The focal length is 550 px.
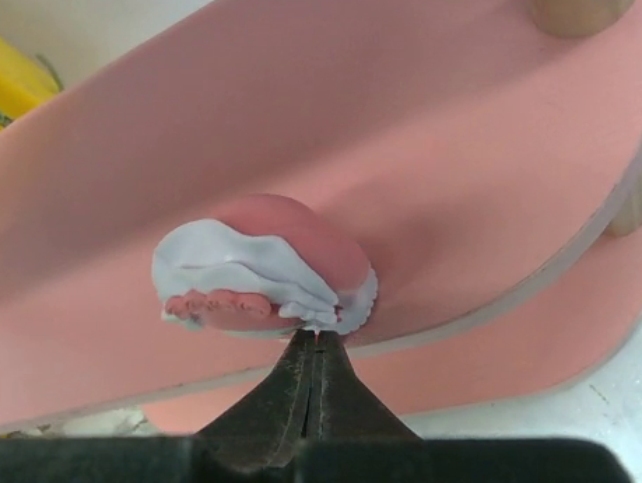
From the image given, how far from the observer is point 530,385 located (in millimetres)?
293

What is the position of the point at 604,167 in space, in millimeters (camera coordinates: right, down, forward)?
(77, -20, 147)

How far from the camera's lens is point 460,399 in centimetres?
31.1

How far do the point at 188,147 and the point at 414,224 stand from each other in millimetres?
116

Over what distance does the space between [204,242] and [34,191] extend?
20.4 centimetres

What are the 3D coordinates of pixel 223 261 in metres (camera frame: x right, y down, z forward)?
(-0.023, 0.005, 0.130)

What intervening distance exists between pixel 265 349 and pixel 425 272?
0.199ft

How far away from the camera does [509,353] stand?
304 mm

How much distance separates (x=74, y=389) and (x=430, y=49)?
193 millimetres

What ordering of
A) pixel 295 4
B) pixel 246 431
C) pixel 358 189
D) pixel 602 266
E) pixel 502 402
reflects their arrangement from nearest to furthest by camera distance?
1. pixel 246 431
2. pixel 358 189
3. pixel 295 4
4. pixel 602 266
5. pixel 502 402

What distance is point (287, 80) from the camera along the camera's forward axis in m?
0.221

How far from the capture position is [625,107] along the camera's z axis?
0.489ft

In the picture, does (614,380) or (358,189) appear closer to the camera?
(358,189)

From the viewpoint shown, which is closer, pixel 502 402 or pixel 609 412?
pixel 609 412

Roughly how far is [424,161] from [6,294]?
22.3 cm

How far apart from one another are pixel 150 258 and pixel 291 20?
0.375 ft

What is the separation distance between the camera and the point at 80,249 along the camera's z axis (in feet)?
0.843

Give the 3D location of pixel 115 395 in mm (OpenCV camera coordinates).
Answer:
(-81, 61, 215)

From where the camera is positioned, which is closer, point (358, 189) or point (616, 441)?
point (358, 189)

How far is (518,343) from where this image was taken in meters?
0.303

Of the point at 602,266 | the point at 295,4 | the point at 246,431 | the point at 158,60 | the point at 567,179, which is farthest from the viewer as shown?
the point at 602,266

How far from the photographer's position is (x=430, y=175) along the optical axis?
0.570 ft

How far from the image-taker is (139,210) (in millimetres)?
244
